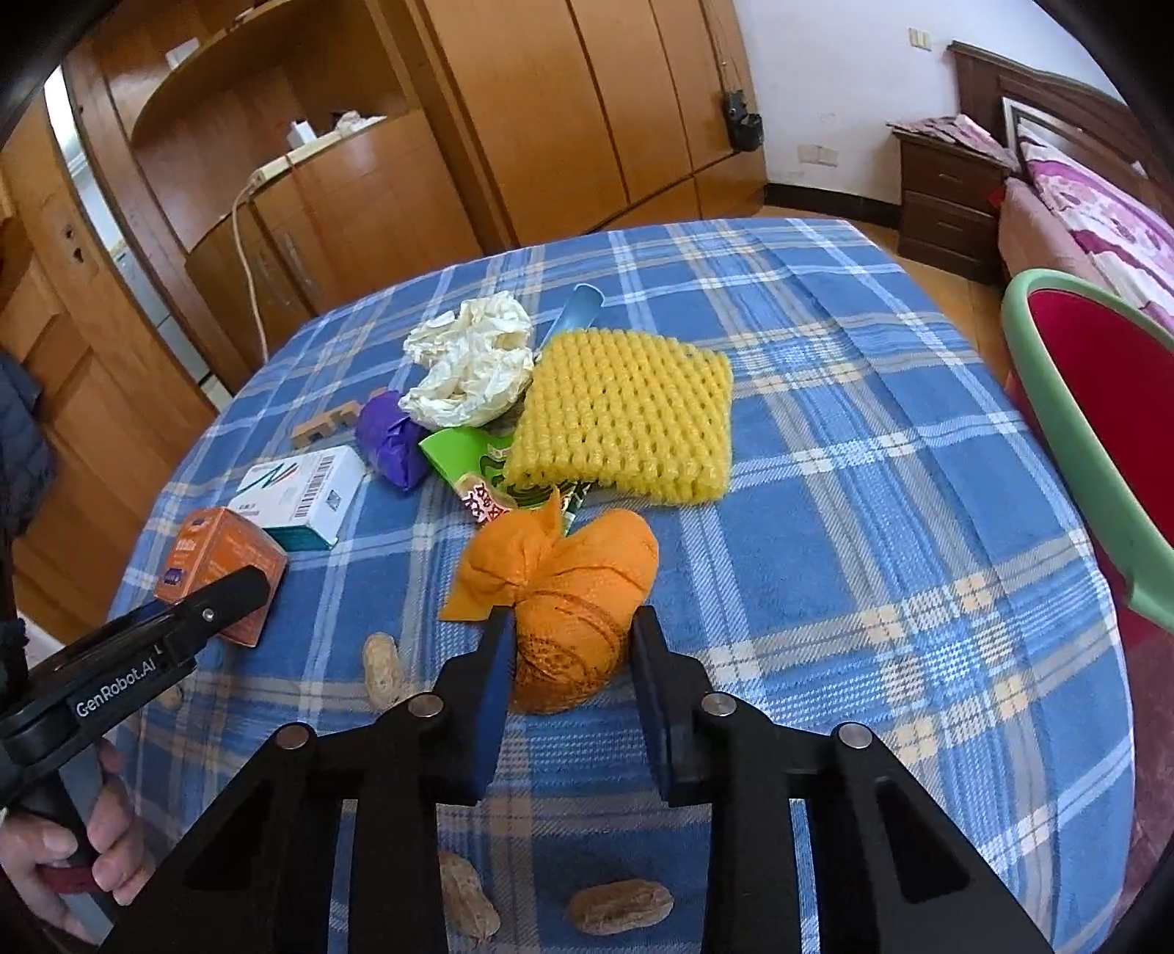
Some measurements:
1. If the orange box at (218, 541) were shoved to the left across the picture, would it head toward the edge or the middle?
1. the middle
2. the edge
2.
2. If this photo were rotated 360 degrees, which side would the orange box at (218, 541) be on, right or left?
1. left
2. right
1.
